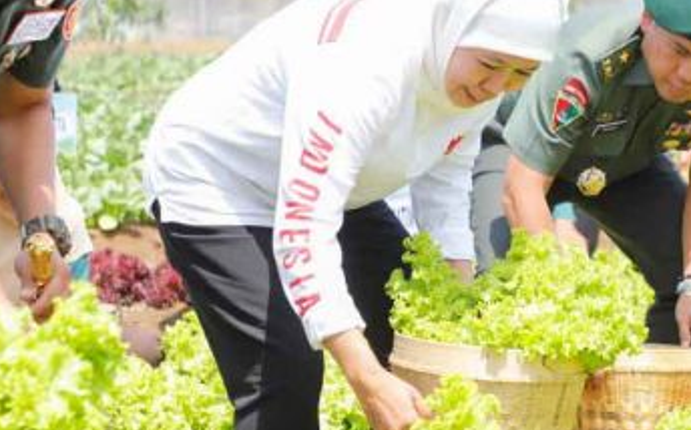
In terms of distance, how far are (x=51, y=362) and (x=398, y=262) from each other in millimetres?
1729

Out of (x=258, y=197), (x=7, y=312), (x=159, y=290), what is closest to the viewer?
(x=7, y=312)

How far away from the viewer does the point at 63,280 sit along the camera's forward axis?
390 centimetres

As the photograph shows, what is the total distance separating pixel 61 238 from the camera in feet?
13.0

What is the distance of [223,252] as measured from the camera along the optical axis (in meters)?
3.95

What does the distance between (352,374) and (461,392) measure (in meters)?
0.26

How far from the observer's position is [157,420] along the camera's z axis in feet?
17.9

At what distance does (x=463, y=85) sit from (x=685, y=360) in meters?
1.34

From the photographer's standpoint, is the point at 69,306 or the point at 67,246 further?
the point at 67,246

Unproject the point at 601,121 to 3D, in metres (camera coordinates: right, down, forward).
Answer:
(0.90, -0.33, 5.10)

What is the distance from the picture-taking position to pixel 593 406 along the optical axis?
442 centimetres

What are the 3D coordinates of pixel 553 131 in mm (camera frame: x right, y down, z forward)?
(705, -283, 4947)

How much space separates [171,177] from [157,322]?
12.9 ft

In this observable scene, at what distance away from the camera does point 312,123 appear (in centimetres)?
341

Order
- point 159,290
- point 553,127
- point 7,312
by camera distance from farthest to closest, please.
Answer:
point 159,290
point 553,127
point 7,312

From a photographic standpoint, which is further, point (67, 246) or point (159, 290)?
point (159, 290)

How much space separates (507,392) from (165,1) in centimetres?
3901

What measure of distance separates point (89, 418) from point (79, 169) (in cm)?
803

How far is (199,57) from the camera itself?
30757 mm

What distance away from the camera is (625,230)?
18.5ft

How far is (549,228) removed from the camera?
15.7 ft

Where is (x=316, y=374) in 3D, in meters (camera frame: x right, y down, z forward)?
(-0.08, 0.42, 3.93)

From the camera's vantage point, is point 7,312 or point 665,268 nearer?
point 7,312
